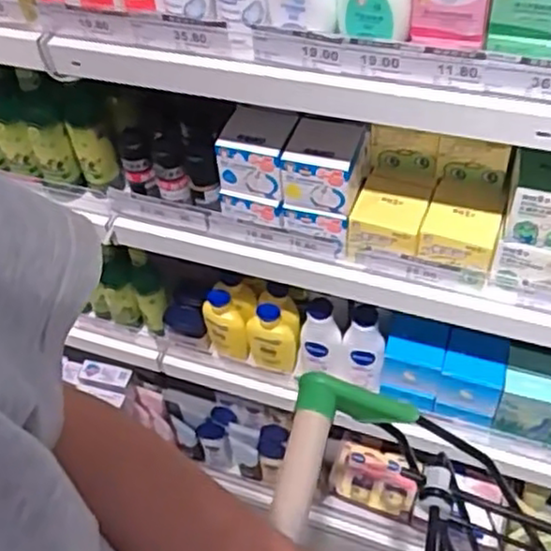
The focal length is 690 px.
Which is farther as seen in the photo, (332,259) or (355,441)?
(355,441)

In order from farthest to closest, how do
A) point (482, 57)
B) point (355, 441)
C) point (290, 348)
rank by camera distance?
point (355, 441)
point (290, 348)
point (482, 57)

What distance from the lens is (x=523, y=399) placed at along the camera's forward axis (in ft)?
2.836

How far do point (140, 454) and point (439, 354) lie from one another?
56.7cm

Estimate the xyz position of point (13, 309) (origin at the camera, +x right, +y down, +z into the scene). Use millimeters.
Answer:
(-128, 16, 341)

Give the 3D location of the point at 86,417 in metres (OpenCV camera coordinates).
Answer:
(-0.106, 0.077, 0.398)

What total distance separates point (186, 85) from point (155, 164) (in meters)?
0.161

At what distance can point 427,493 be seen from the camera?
52.5cm

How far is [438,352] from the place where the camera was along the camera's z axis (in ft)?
2.937

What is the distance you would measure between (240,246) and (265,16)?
11.65 inches

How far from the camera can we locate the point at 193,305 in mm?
1015

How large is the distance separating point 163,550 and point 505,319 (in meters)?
0.454

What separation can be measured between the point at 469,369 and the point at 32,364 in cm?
63.8

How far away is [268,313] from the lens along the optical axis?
93.9 centimetres

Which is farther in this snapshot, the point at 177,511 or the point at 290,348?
the point at 290,348

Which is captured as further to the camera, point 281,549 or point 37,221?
point 281,549

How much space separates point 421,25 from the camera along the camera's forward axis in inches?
20.09

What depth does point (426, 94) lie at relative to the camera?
54.8 centimetres

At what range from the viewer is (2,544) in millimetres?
266

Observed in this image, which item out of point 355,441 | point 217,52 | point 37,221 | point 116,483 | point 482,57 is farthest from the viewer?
point 355,441

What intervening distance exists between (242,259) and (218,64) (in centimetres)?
25.8

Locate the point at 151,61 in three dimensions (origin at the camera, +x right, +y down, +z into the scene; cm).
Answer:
(-11.5, -19.8, 61.5)

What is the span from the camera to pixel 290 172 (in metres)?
0.706
